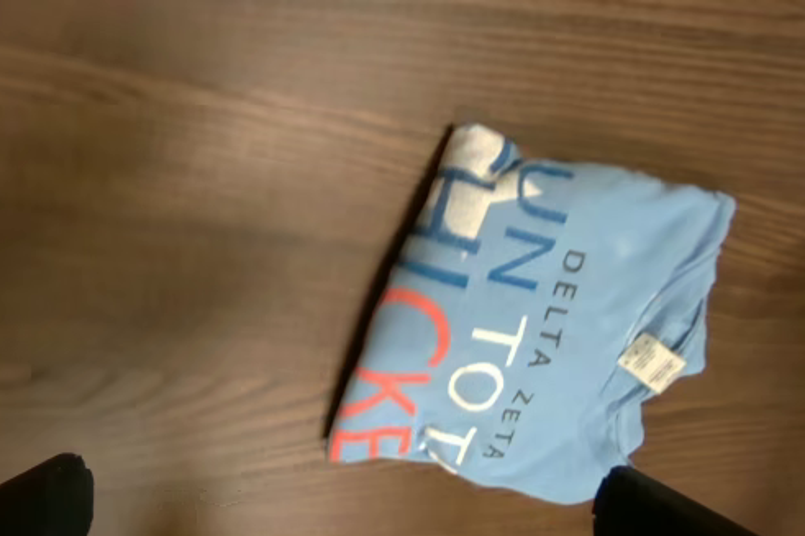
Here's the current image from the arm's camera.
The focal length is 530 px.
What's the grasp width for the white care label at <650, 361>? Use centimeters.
2.5 cm
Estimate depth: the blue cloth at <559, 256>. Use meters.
0.304 m
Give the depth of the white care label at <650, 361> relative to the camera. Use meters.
0.336 m
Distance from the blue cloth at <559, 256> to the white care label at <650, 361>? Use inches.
4.0 in
